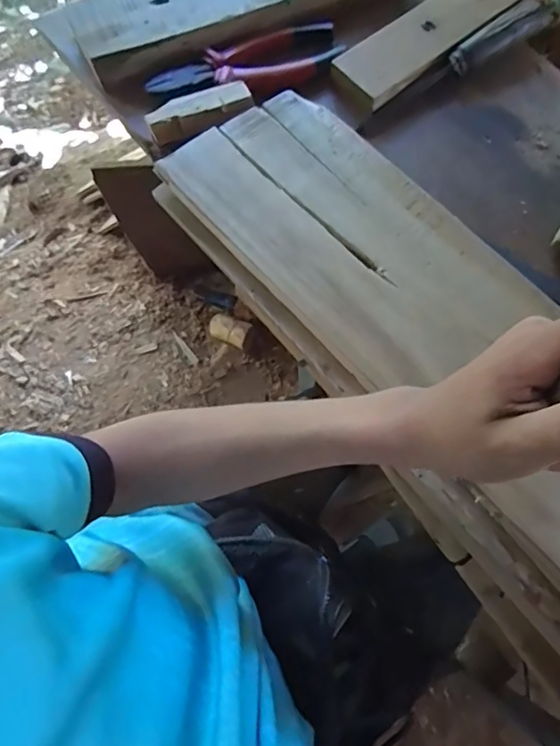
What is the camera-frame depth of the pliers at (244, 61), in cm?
46.7
